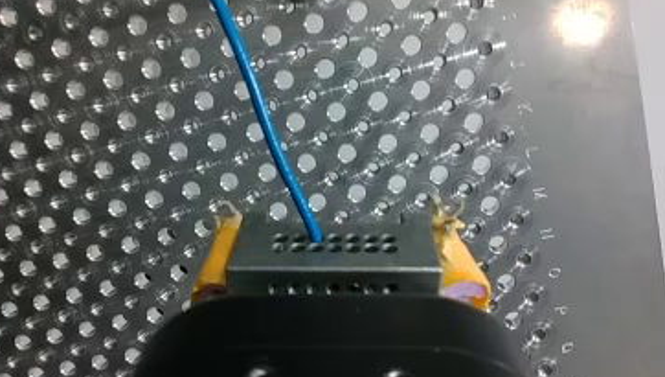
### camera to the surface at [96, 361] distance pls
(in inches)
12.0

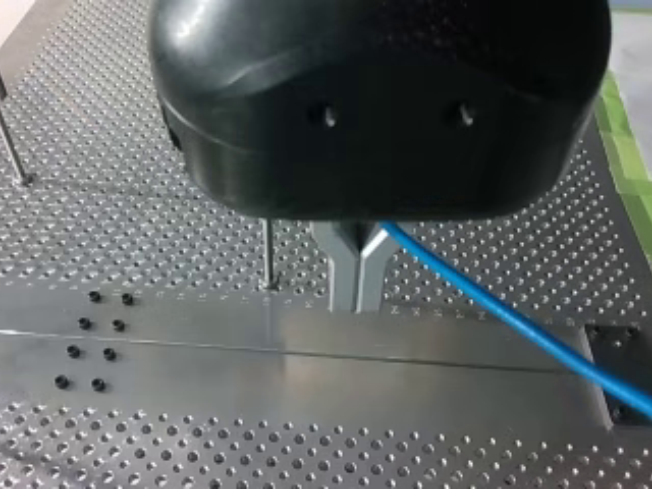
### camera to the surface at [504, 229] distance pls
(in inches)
25.9

